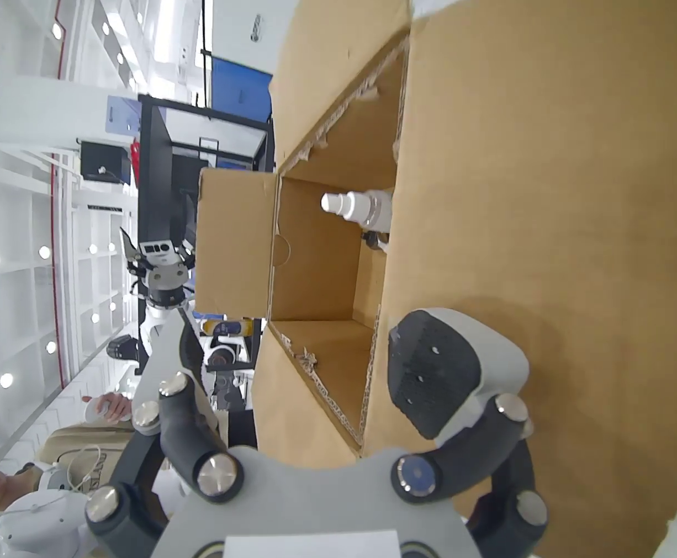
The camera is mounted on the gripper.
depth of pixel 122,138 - 259cm
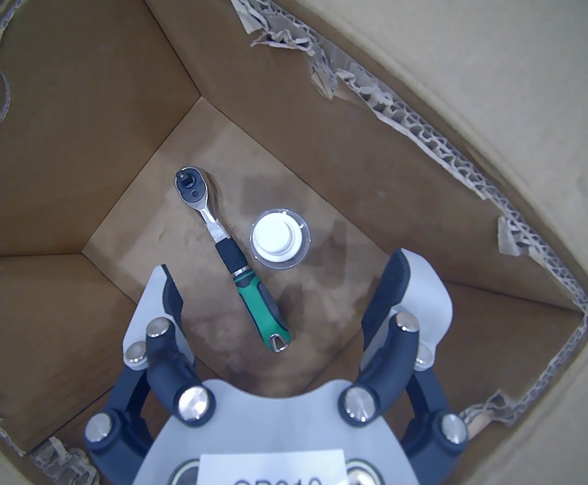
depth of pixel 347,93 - 9cm
